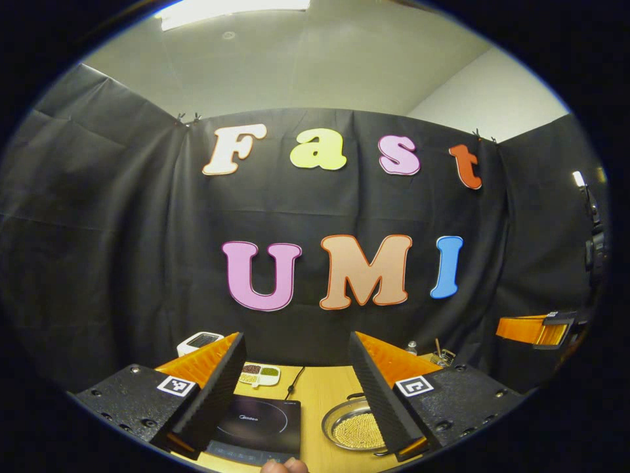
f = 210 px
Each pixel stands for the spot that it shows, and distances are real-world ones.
Find the distance between pixel (x=427, y=182) and pixel (x=268, y=275).
around 744 mm

Please give distance of pixel (x=331, y=291) from pixel (x=326, y=103).
around 2044 mm

Guess how far pixel (x=319, y=136) is from the lens.
around 799 mm

Please tell me the depth of pixel (x=317, y=267) as seen from the camera.
around 726 mm

From the camera, how far is pixel (x=326, y=103)?
around 1747 mm

